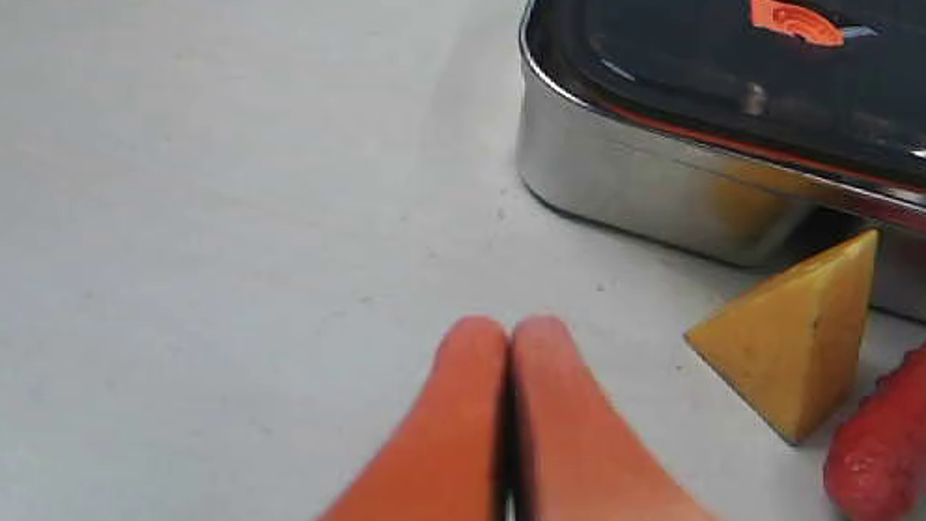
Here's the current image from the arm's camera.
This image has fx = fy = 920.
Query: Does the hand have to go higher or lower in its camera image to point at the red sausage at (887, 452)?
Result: Down.
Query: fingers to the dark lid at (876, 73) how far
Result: 25.0 centimeters.
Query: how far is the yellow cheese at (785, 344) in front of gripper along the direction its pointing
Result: 15.1 centimeters.
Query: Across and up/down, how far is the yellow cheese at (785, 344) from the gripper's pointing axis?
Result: 9.0 centimeters to the right; 9.0 centimeters down.
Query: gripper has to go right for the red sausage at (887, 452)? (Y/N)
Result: Y.
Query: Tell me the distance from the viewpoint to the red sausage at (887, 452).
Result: 26.9 centimeters.
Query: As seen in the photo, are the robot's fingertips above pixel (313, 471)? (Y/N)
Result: Y.
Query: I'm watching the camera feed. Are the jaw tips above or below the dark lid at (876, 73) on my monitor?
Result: Below.
